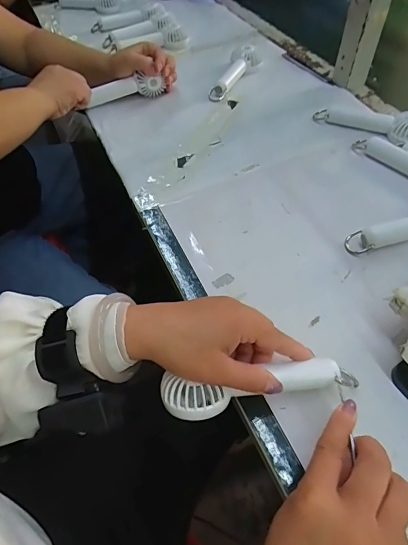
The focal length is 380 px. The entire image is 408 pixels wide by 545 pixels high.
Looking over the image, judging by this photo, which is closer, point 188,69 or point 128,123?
point 128,123

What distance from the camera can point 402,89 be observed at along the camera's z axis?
1.061 meters

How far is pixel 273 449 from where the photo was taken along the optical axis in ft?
1.020

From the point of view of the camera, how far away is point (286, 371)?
32.2cm

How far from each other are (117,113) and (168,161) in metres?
0.163

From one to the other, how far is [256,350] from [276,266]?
0.386ft

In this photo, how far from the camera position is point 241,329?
29.3 cm

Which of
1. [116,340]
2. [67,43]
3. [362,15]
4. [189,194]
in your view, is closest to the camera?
[116,340]

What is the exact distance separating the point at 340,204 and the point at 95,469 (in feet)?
1.491

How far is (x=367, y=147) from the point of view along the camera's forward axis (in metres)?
0.532

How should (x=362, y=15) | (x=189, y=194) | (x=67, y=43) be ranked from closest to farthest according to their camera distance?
1. (x=189, y=194)
2. (x=362, y=15)
3. (x=67, y=43)

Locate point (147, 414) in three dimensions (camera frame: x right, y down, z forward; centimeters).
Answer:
(-7.3, 18.4, 49.5)

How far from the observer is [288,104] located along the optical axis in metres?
0.628

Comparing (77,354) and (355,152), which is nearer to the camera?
(77,354)

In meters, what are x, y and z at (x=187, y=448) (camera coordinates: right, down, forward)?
(-0.021, 0.232, 0.503)

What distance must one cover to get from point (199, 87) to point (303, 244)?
0.375 metres

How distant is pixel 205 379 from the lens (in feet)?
0.970

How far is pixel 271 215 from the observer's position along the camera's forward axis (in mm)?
473

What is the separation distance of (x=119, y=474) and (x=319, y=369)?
310mm

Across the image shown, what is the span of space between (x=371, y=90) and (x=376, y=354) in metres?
0.491

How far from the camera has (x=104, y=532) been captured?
18.04 inches

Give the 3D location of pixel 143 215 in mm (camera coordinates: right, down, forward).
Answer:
(-76, -72, 481)

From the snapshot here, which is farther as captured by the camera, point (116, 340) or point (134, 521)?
point (134, 521)
